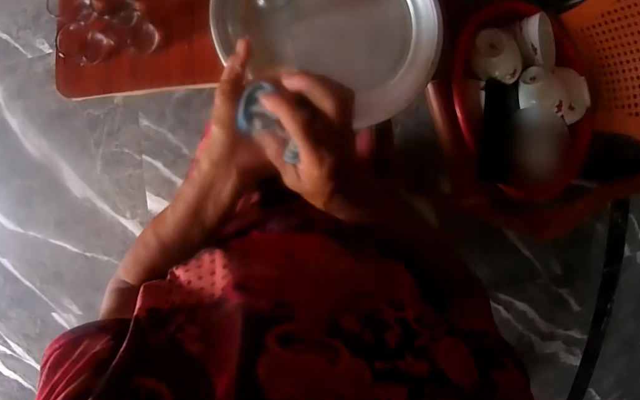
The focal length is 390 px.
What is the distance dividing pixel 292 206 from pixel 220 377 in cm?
24.0

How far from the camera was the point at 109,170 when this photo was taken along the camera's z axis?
0.921 m

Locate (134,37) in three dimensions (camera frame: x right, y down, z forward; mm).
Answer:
(-248, -230, 455)

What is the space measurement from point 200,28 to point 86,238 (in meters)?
0.766

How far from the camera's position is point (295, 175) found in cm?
33.5

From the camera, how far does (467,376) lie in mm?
253

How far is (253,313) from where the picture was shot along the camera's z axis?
25.4 cm

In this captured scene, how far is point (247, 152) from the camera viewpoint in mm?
342

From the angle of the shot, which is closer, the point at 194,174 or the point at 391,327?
the point at 391,327

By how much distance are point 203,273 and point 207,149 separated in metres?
0.113

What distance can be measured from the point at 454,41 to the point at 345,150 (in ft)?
1.234

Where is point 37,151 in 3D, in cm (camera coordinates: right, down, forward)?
(-80.4, -14.2, 88.2)

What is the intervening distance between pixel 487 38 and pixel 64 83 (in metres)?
0.676

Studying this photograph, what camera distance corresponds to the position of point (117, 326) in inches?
10.32

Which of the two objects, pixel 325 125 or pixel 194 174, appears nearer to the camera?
pixel 325 125

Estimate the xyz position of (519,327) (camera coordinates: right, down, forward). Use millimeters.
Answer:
(743, 446, 1201)

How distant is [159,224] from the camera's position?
1.156 feet

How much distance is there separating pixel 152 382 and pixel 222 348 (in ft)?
0.169

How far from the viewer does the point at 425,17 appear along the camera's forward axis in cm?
48.5

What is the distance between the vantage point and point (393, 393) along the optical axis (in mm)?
213
